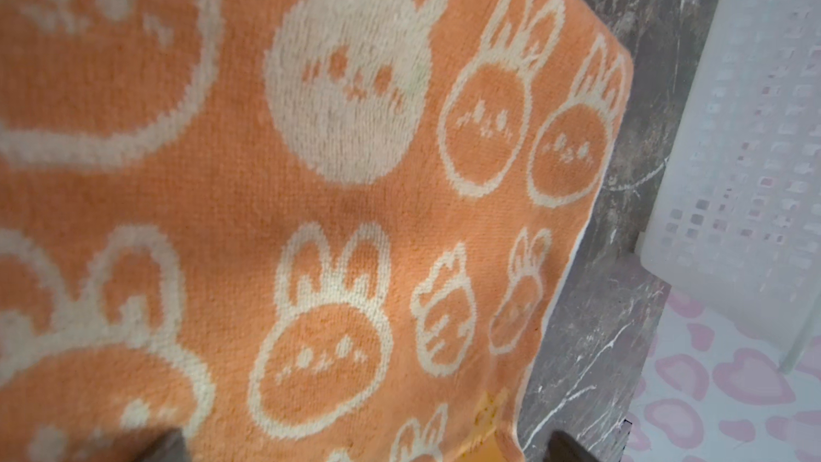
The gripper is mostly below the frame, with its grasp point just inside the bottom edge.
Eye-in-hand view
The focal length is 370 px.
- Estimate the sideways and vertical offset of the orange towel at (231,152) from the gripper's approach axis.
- 2.7 cm left, then 6.8 cm up
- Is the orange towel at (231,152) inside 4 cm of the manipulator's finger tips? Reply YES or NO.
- NO
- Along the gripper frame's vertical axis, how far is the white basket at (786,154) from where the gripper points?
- 3.0 cm up
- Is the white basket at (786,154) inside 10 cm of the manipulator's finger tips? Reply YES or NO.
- NO
